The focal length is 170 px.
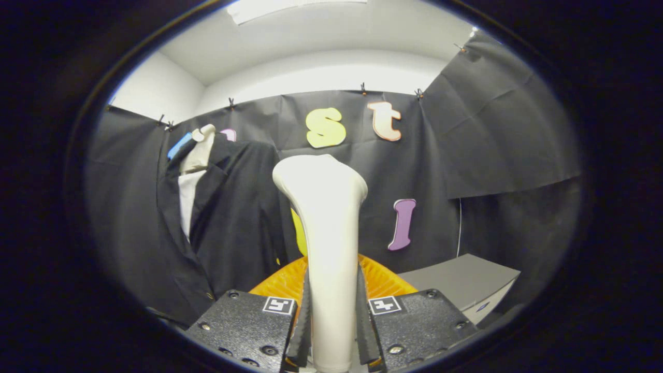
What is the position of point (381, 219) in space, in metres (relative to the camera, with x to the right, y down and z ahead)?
(0.215, 0.166, 0.763)

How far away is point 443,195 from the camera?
2.516ft

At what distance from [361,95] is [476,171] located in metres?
0.772

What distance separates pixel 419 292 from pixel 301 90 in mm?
1146

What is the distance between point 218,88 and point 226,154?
177.9cm

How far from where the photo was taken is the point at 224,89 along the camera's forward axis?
1108 millimetres

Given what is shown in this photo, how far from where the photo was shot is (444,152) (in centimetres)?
73.0

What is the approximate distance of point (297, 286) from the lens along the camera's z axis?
8.7cm

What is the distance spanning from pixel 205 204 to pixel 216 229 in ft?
0.200

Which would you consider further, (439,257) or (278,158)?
(439,257)

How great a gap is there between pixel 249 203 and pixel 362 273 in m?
0.257

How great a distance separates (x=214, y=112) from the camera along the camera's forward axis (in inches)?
29.44

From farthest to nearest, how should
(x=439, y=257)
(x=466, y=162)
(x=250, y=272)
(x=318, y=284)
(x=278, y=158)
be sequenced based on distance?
(x=439, y=257), (x=466, y=162), (x=278, y=158), (x=250, y=272), (x=318, y=284)

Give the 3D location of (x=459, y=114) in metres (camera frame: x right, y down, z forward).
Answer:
(0.560, -0.391, 0.523)

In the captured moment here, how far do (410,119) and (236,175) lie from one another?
914 millimetres

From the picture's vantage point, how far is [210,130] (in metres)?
0.324

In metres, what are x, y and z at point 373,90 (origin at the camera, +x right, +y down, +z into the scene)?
(0.224, -0.673, 0.815)

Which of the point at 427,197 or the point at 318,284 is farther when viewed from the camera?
the point at 427,197

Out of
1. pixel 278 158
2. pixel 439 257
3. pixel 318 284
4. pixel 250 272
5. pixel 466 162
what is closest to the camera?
pixel 318 284

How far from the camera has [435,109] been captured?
683 mm

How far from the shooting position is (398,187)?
783 millimetres

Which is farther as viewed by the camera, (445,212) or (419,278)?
(445,212)

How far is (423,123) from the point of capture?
0.805 m
